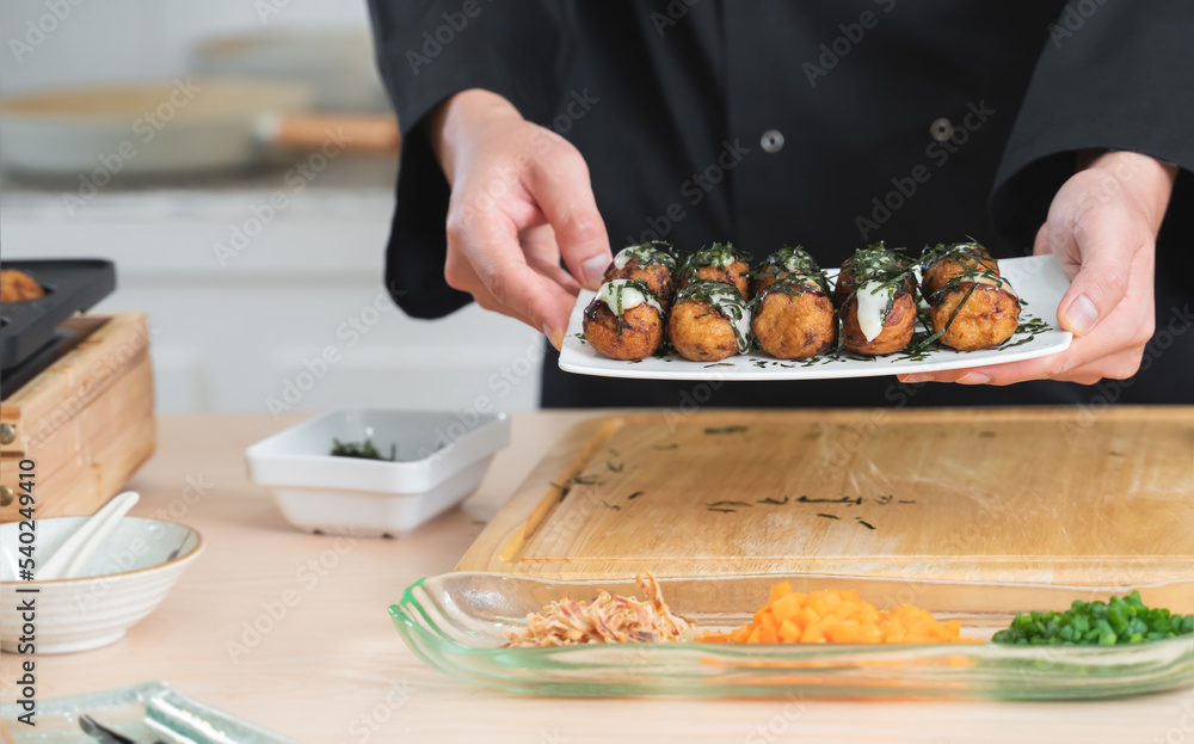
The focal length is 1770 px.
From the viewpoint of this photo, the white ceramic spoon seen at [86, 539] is 78 centimeters away.
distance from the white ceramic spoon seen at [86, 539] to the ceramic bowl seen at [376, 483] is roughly 14 centimeters
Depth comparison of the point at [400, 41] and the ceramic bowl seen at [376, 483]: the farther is the point at [400, 41].
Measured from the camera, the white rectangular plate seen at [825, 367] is 79 centimeters away.
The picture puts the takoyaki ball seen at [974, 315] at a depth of 82 centimeters.
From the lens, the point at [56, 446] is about 85 centimeters away.
